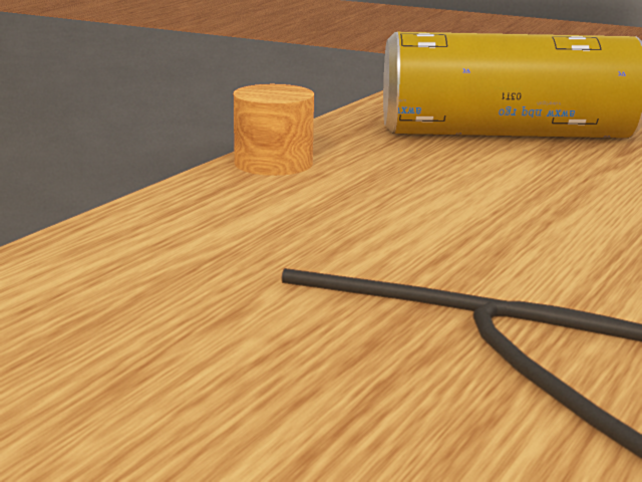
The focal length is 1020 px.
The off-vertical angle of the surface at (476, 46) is 60°.
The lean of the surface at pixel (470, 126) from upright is 42°.
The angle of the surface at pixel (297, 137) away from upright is 0°.
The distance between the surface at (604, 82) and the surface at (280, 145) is 17.1 centimeters.
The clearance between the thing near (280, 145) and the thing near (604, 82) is 4.9 centimeters.
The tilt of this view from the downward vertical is 68°.
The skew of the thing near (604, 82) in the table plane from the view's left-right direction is 0°.
